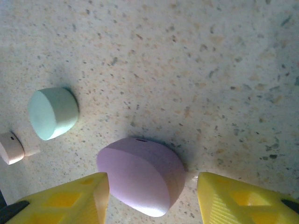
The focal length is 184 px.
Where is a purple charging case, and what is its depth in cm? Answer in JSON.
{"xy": [140, 173], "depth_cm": 9.9}
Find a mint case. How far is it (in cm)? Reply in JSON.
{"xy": [51, 112], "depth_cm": 14.5}
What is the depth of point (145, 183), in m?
0.098
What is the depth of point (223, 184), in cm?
7.5
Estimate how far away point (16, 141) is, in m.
0.304
